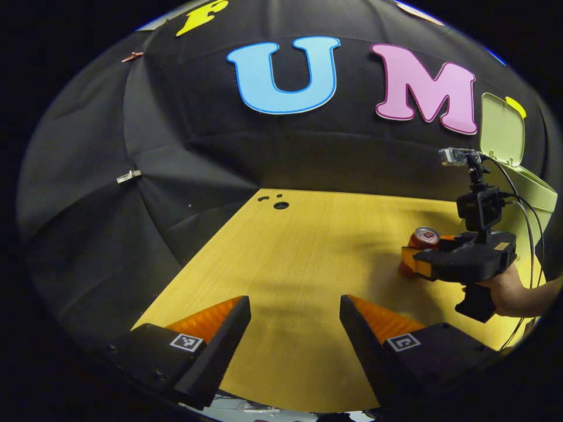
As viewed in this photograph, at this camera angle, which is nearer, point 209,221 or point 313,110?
point 313,110

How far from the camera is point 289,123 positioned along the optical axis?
50.7 centimetres

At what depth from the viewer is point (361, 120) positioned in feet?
1.443

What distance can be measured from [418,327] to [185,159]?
0.796 metres

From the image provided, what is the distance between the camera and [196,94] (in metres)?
0.475

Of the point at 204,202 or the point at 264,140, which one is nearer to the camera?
the point at 264,140

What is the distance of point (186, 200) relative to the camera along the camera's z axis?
2.342 feet

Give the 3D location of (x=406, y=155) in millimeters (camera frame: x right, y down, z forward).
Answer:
(380, -199, 463)

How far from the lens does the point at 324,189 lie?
65.9cm

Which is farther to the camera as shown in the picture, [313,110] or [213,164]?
[213,164]

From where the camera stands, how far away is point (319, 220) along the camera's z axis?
547 mm

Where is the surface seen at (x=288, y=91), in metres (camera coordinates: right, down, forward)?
(0.015, -0.383, 0.427)

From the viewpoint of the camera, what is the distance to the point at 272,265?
15.93 inches

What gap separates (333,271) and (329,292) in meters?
0.061

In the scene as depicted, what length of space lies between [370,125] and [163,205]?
2.586 feet

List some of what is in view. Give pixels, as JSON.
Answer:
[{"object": "bin", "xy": [533, 193]}]

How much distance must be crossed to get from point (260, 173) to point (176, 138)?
375 mm

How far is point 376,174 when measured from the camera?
0.552m
